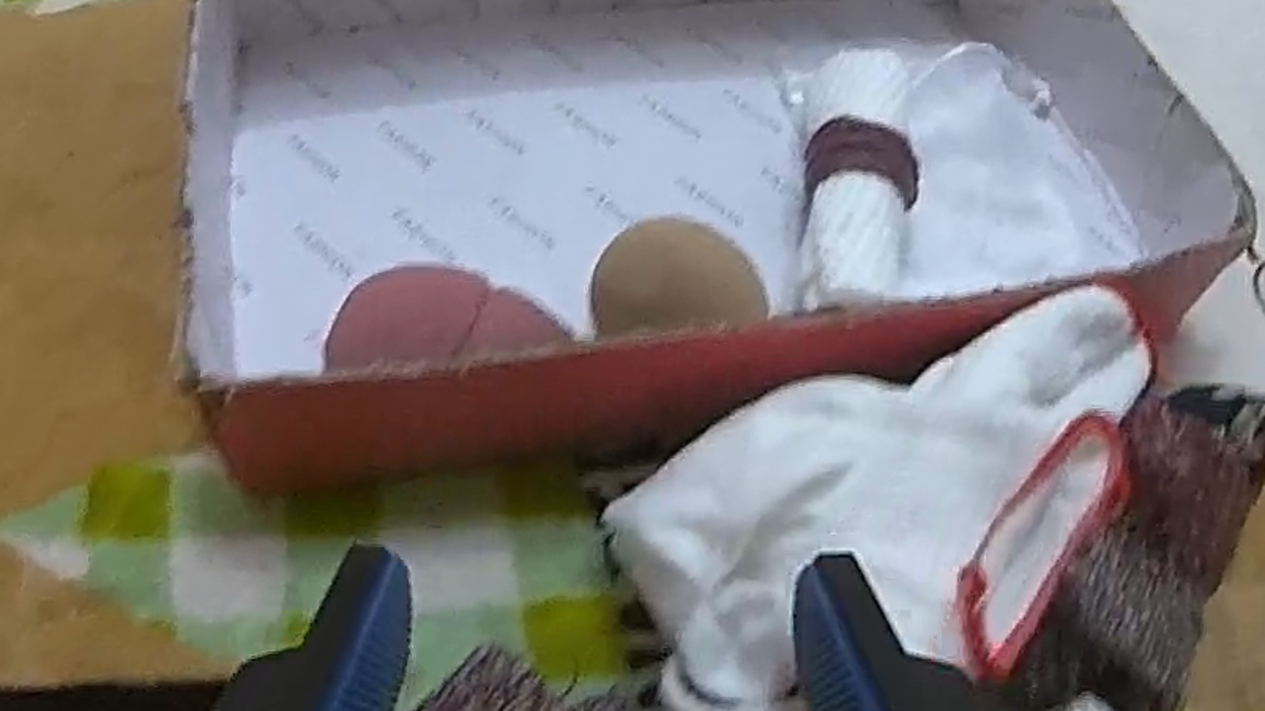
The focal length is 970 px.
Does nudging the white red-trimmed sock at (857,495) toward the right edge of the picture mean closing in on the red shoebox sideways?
no
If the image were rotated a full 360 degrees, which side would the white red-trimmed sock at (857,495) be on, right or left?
right
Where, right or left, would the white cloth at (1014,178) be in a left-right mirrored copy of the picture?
left
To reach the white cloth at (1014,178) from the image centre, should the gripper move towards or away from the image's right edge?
towards
